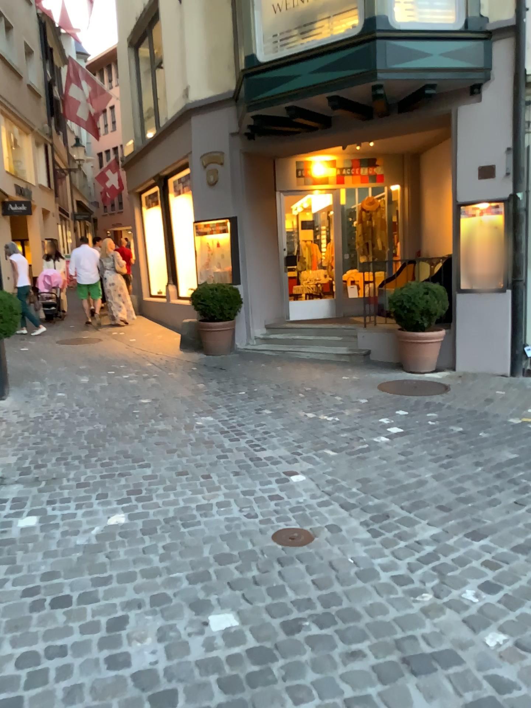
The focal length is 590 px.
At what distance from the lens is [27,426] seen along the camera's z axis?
4.84 m

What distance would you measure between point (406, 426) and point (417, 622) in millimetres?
2565

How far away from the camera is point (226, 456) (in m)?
4.05

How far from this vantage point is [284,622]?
2168 mm

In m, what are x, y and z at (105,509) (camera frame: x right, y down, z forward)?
(-0.87, 0.89, 3.20)

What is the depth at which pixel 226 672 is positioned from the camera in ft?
6.27

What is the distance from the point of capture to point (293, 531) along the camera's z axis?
2.92 m

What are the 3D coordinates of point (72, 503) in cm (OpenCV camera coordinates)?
(-108, 88, 328)

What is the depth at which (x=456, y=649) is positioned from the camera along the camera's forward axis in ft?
6.54

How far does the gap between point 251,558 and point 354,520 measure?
25.4 inches

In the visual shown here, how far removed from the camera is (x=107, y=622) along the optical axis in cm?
219

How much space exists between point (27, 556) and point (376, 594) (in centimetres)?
157

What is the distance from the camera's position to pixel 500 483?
3432 mm

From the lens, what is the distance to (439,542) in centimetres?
276

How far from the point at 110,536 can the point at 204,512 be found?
0.53m

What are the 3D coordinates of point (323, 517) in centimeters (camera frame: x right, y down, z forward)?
(31, 90, 308)
